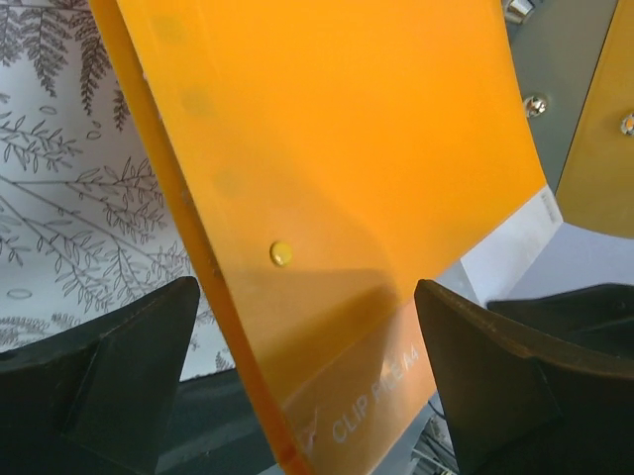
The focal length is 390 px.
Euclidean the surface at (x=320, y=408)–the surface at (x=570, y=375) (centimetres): 7
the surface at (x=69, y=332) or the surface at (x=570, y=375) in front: surface at (x=570, y=375)
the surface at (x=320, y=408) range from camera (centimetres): 12
